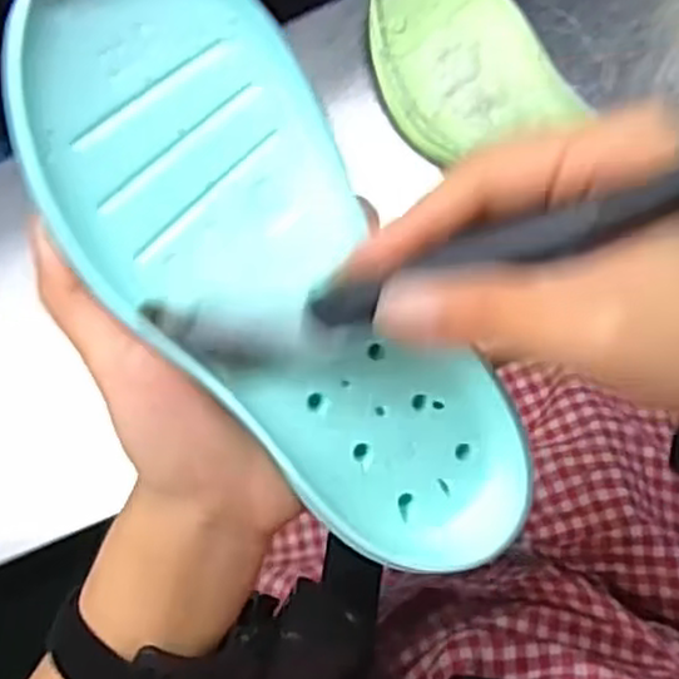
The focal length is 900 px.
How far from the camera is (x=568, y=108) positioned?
1.663 feet

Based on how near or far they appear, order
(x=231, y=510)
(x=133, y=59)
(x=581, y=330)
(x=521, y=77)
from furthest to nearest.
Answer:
(x=521, y=77), (x=231, y=510), (x=133, y=59), (x=581, y=330)

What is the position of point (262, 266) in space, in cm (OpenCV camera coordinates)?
(-2.4, -2.3, 27.6)

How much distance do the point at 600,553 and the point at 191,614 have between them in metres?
0.248

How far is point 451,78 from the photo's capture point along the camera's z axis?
0.524 meters

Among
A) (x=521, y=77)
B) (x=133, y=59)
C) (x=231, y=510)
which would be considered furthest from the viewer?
(x=521, y=77)

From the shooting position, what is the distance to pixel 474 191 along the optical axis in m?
0.215

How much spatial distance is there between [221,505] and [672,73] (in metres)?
0.404

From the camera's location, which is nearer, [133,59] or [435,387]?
[133,59]

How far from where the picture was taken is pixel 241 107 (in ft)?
0.875

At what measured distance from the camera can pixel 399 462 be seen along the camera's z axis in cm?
28.7

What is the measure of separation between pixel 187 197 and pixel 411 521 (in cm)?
12.4

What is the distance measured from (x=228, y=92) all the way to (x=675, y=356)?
0.147m

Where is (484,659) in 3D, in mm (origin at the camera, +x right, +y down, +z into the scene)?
(64, 142, 394)

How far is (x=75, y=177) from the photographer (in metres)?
0.255

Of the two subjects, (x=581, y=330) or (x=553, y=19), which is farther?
(x=553, y=19)

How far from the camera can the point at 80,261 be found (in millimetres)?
259

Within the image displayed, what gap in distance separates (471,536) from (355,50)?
37.0cm

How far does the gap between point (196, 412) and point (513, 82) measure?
33.5 centimetres

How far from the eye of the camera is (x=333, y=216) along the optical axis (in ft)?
0.910

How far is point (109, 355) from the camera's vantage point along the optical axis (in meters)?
0.263

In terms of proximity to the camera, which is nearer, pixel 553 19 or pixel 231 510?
pixel 231 510

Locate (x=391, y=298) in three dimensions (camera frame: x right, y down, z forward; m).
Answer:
(0.013, -0.010, 0.220)
